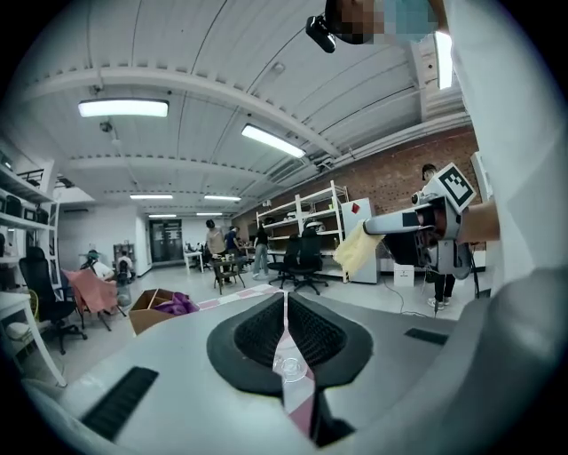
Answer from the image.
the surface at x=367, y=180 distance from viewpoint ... 2.55 m
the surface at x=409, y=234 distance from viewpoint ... 0.15 m
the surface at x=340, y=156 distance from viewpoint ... 2.62 m
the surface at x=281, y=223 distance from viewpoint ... 3.77 m
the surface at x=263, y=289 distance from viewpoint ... 0.63 m
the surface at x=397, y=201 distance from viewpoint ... 2.14 m
